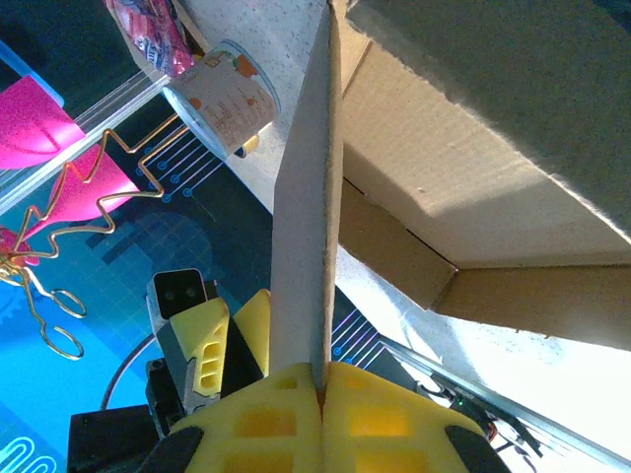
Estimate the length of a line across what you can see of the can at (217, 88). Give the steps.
Actual span: about 7.0 cm
Edge pixels: (196, 62), (255, 134)
Apparent span = sqrt((255 - 196)^2 + (134 - 62)^2) = 93 px
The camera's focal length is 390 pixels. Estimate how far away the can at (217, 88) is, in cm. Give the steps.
Depth = focal length * actual span / apparent span = 390 * 7.0 / 93 = 29.4 cm
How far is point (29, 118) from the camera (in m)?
0.42
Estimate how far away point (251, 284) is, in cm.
81.1
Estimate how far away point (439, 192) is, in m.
0.22
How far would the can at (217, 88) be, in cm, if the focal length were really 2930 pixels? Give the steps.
Depth = focal length * actual span / apparent span = 2930 * 7.0 / 93 = 220.5 cm
